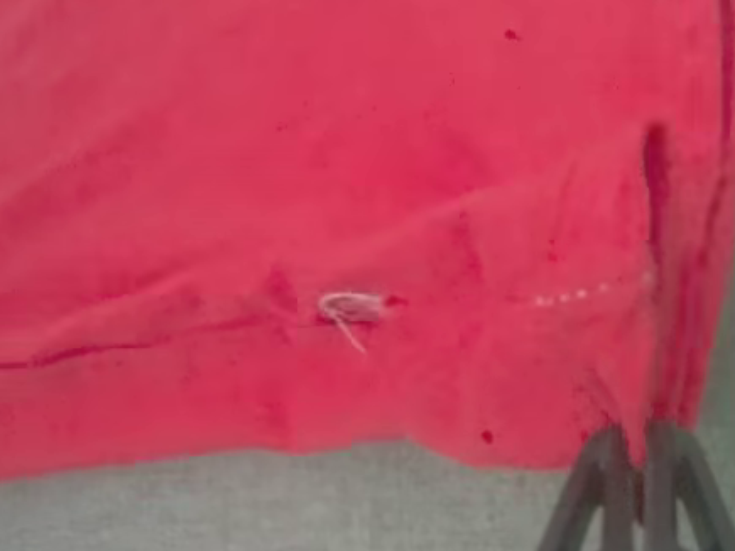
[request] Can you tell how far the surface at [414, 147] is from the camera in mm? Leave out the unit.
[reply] 176
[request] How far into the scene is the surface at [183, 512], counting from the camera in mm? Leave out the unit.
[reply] 202
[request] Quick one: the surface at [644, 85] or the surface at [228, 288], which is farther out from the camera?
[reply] surface at [228, 288]
